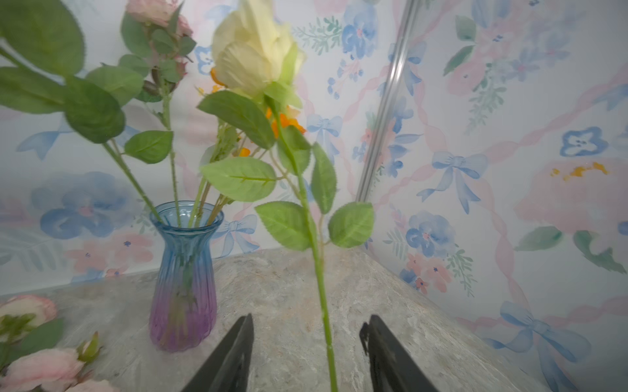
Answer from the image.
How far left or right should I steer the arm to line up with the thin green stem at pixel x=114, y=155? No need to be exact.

It's 20 centimeters to the left.

